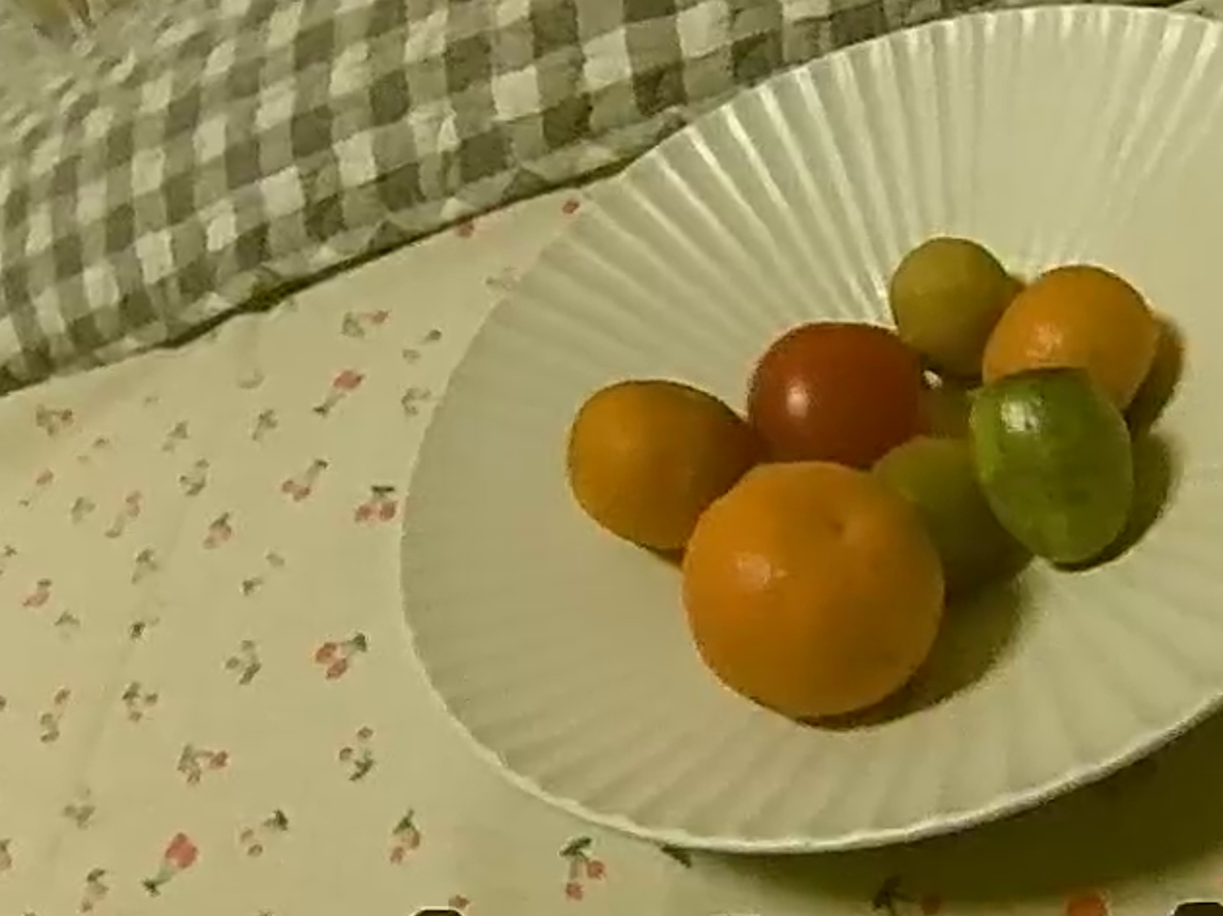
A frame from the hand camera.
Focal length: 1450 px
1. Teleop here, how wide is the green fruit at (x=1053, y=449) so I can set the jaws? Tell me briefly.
0.026 m, roughly.
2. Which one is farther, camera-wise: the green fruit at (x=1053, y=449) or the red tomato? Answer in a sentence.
The red tomato is the farther one.
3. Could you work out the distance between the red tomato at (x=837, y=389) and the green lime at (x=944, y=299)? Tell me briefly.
0.033 m
